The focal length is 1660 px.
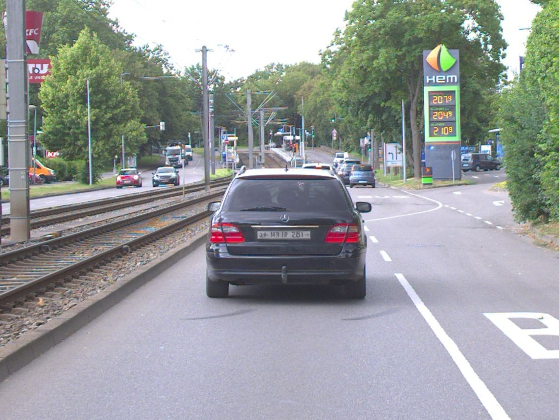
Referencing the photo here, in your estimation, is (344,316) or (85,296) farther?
(85,296)

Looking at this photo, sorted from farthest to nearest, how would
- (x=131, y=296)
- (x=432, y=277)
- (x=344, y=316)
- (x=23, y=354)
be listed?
(x=432, y=277) > (x=131, y=296) > (x=344, y=316) > (x=23, y=354)

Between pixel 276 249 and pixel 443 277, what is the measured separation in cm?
591

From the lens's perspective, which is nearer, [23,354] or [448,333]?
[23,354]

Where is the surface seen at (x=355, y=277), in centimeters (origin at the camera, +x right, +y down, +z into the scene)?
(78, 69, 1722)

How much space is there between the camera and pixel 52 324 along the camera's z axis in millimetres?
14774

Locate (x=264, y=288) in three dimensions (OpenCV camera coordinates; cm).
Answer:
(-15, 81, 1739)

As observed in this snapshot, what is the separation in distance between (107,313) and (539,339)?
4241 mm

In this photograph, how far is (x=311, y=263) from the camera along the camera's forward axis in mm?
17243

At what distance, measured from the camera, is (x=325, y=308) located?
17.8 meters

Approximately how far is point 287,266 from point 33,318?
2.82 m

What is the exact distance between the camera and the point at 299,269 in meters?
17.3

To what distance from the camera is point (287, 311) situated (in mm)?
17401

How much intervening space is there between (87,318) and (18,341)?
1752mm

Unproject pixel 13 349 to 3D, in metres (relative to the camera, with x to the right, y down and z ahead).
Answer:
(-2.02, 1.05, 12.72)

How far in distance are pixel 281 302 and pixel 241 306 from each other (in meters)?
0.72

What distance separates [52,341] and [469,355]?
3340mm

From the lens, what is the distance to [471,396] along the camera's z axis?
1096 centimetres

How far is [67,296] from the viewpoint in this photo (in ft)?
60.1

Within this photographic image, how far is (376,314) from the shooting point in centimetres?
1713

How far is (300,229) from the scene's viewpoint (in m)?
17.2

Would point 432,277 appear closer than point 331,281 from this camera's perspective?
No

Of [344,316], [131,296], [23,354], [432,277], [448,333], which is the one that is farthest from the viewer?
[432,277]
